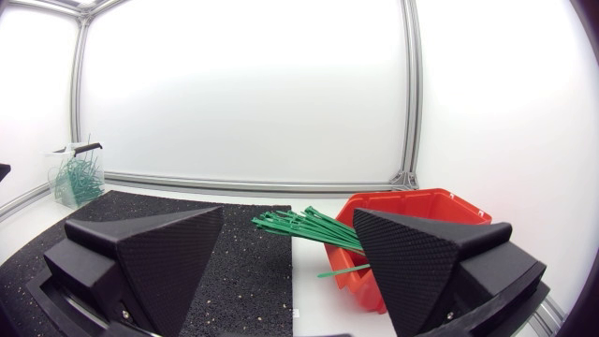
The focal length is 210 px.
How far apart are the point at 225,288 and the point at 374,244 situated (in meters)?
0.254

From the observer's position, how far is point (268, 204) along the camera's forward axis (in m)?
0.558

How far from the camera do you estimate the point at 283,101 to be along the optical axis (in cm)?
59.1

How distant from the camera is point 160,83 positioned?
0.569m

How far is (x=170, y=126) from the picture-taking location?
602 mm

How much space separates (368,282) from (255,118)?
0.514 metres

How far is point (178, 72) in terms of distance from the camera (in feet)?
1.848

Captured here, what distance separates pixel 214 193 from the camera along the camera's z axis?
0.601m

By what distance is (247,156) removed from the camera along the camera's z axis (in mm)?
626

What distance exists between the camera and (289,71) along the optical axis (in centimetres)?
57.1

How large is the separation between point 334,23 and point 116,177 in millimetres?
920

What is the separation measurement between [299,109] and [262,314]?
51.2cm

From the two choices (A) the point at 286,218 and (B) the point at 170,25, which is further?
(B) the point at 170,25

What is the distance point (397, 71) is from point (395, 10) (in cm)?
22.2

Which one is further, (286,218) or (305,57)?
(305,57)

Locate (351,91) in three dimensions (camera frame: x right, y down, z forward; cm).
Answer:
(17.7, -19.4, 58.1)

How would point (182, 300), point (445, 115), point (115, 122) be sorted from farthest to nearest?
point (115, 122)
point (445, 115)
point (182, 300)

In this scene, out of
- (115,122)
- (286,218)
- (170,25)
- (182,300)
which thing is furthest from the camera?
(115,122)

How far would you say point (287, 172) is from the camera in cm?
63.6

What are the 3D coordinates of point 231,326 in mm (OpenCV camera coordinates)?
(-69, 197, 184)

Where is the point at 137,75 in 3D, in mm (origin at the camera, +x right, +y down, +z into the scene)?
(-535, -288, 558)

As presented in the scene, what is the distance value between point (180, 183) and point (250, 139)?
0.877 ft

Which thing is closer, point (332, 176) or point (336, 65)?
point (336, 65)
